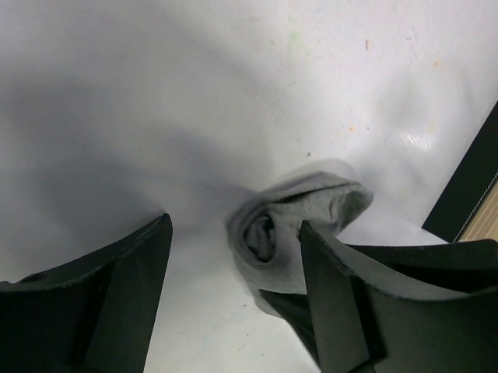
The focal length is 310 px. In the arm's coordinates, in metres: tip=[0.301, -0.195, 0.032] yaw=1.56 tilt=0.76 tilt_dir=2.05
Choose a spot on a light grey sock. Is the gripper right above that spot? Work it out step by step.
Light grey sock: pixel (263, 228)
Going straight down, the gripper lands at: (209, 203)
Gap right in the image ≈ 0.031 m
Gap up in the image ≈ -0.027 m
Image right, in the arm's axes = (cos(yaw), sin(yaw)) = (cos(1.56), sin(1.56)) = (0.011, 1.000)
Image up, in the arm's axes = (-sin(yaw), cos(yaw)) = (-1.000, 0.011)
Move = gap right × image right + gap up × image up = 0.031 × (0.011, 1.000) + (-0.027) × (-1.000, 0.011) = (0.027, 0.031) m
Target = tip + move = (0.301, -0.195) + (0.027, 0.031) = (0.328, -0.164) m
Length of the move = √(0.027² + 0.031²) = 0.041 m
Lined up (within 0.02 m)? 0.041 ≥ 0.02, so no
